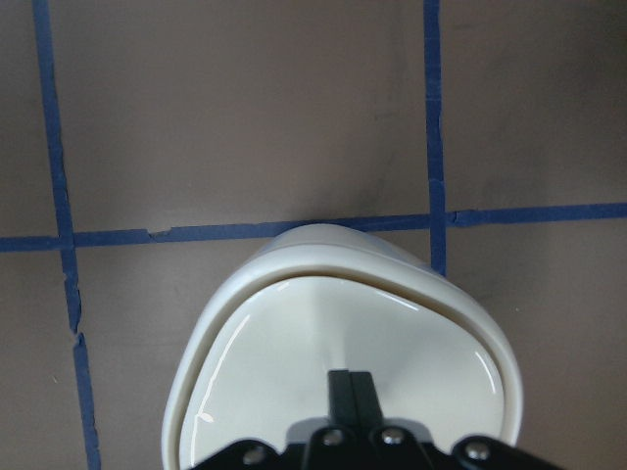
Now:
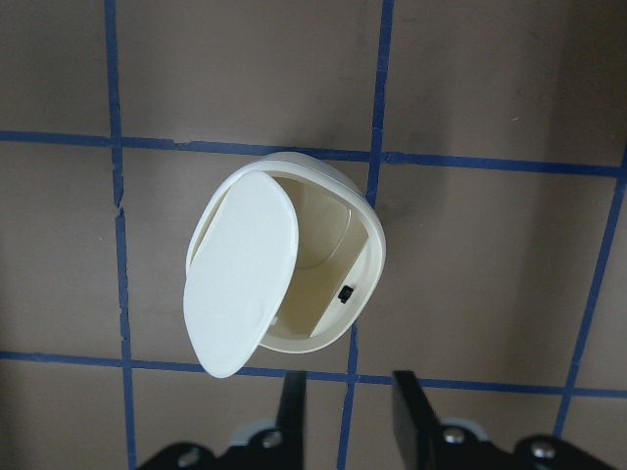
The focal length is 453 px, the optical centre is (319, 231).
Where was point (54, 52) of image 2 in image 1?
out of view
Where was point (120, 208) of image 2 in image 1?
[78, 333]
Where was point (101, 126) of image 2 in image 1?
[44, 222]
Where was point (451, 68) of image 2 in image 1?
[531, 83]
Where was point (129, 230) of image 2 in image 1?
[94, 364]
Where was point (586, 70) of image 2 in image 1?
out of view
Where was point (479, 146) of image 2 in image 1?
[587, 188]
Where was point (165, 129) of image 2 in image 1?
[133, 216]
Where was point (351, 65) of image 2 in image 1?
[388, 96]
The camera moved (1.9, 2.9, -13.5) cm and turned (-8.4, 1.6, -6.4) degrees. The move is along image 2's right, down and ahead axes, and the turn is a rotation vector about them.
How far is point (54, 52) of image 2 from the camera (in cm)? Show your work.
In image 1: out of view, so can't triangulate
Depth: about 40.2 cm
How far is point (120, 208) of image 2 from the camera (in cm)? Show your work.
In image 1: (78, 333)
Lens distortion: small
Corrected for the turn = (78, 333) rotated by (8.4, -1.6, 6.4) degrees = (60, 238)
Parallax in x = 60 - 120 = -60 px
Pixels from centre = 60 - 319 = -259 px
Depth = (focal length * move right - pixels from centre * move ahead) / parallax = (453 * 1.9 - (-259) * (-13.5)) / (-60) = (860.7 - 3496.5) / (-60) = -2635.8 / (-60) = 43.9 cm
